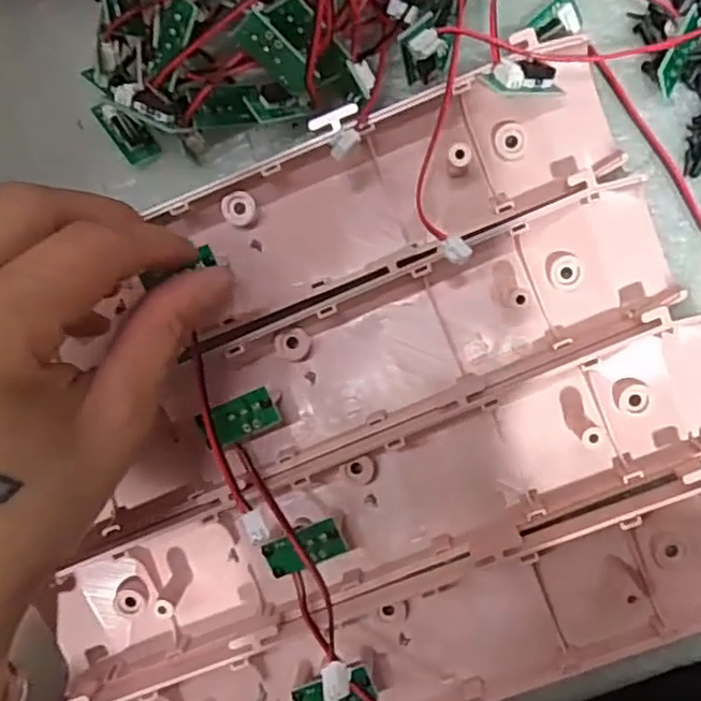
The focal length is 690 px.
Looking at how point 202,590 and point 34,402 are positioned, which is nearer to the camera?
point 34,402

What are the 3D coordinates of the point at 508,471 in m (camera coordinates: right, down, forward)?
(0.061, 0.047, 0.260)

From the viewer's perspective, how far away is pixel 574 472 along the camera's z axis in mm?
255

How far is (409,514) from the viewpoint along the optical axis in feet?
0.863

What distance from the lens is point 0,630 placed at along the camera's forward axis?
0.610 feet

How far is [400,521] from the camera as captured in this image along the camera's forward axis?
0.264m

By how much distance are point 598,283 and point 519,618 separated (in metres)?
0.129

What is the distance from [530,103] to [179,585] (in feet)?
0.750

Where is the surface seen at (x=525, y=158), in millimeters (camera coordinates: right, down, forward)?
(67, -72, 263)

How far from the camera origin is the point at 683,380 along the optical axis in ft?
0.816

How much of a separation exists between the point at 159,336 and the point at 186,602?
0.413ft

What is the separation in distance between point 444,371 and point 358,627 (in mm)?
104

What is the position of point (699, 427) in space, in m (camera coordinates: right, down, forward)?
(0.129, 0.029, 0.247)

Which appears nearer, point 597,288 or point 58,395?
point 58,395

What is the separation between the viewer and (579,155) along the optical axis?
0.843ft

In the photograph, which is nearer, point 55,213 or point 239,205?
point 55,213

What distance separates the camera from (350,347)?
10.76 inches

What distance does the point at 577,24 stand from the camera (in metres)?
0.261

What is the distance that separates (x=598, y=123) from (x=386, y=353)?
0.378ft

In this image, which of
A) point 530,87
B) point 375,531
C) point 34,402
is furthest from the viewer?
point 375,531

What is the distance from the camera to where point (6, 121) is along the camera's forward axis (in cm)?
31.0

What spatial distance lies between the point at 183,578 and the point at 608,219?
0.213m

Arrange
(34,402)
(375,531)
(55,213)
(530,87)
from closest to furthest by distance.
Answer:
(34,402), (55,213), (530,87), (375,531)
